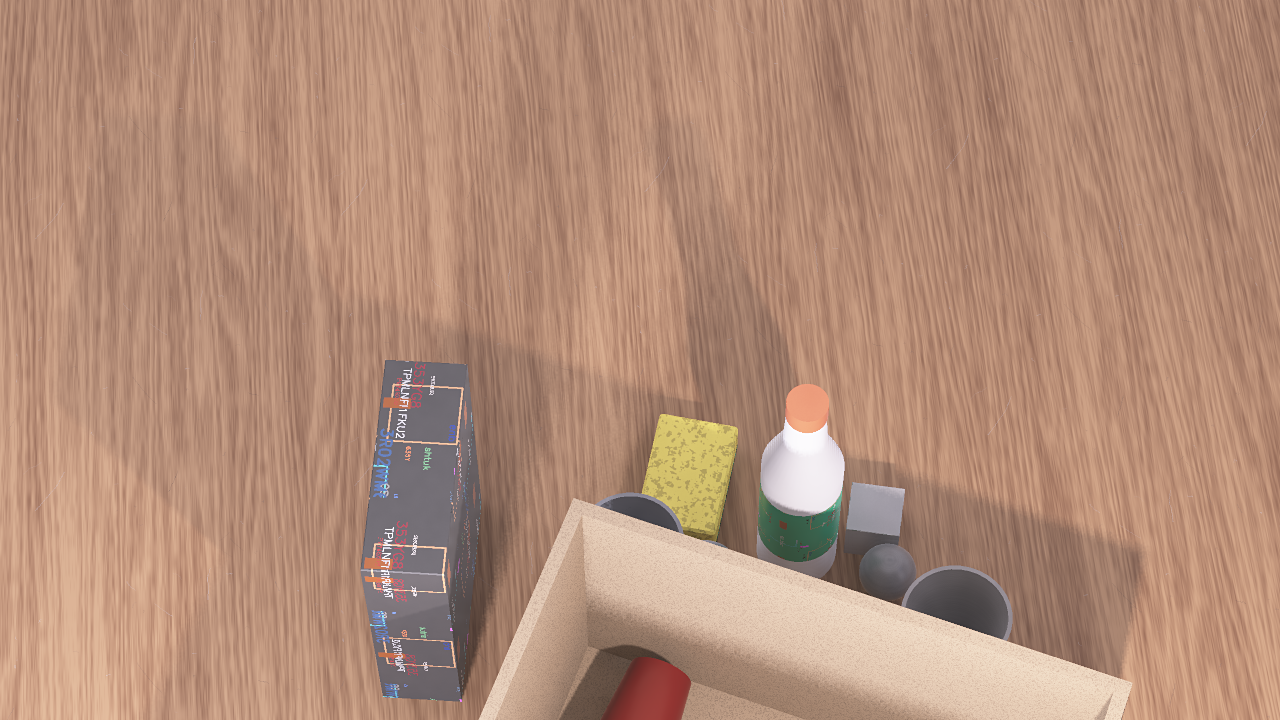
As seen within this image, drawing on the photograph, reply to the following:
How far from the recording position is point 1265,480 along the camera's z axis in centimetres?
256.8

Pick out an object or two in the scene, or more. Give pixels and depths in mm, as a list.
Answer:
- ball (887, 572): 2487 mm
- sponge (692, 471): 2540 mm

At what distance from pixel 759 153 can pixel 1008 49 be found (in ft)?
0.753

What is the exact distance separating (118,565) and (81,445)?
0.357 ft

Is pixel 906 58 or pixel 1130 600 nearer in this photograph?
pixel 1130 600

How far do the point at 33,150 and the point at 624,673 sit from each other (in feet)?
2.187

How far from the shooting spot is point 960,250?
2.670 meters

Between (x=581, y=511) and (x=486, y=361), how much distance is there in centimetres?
33.7

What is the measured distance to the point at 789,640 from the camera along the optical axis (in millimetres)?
2363

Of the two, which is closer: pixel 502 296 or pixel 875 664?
pixel 875 664

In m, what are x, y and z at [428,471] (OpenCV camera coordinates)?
(-0.147, 0.077, 2.333)

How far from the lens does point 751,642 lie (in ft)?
7.837

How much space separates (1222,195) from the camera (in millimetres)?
2694

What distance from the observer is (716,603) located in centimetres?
235.4

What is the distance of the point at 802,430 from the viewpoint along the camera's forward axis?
2.345 metres

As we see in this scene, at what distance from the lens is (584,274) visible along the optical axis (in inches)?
104.77

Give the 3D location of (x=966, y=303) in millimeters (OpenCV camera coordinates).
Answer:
(257, -44, 2646)

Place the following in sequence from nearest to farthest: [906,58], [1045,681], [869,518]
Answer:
[1045,681], [869,518], [906,58]
